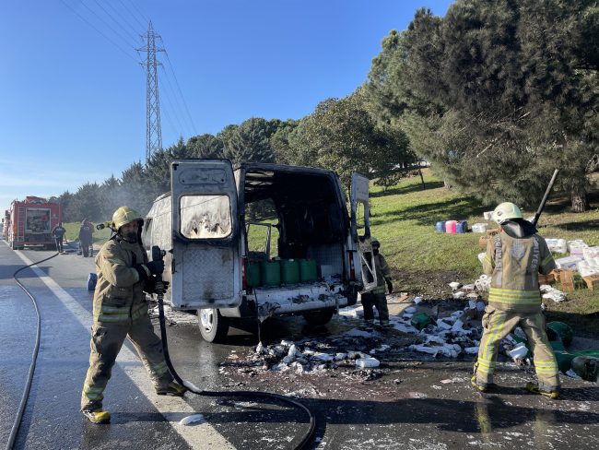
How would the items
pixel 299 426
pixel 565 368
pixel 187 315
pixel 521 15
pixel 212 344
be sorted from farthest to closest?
pixel 521 15, pixel 187 315, pixel 212 344, pixel 565 368, pixel 299 426

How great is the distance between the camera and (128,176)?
1610 inches

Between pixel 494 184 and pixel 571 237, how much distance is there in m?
3.27

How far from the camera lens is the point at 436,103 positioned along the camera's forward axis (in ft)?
44.1

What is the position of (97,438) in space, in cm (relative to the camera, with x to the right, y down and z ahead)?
(-147, 155, 329)

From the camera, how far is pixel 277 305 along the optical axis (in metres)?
5.34

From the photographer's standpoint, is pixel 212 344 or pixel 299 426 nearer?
pixel 299 426

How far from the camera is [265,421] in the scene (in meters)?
3.51

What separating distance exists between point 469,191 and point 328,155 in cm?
558

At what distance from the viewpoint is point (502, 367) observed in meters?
4.67

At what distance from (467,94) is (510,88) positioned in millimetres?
1013

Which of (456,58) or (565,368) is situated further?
(456,58)

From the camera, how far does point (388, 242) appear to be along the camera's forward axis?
13125 mm

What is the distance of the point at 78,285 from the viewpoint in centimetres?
1086

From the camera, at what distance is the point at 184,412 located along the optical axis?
3.70 meters

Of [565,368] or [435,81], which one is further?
[435,81]

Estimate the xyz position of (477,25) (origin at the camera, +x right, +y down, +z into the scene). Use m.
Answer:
(4.37, -4.89, 11.09)

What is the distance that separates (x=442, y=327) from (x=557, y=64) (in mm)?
7192

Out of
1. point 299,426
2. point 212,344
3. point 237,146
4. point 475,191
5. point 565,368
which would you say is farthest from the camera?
point 237,146

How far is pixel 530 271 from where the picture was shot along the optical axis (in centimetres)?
398

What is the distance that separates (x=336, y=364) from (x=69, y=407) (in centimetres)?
257

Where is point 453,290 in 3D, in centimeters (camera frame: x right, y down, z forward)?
(287, 123, 842)

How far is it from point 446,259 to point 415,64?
529 cm
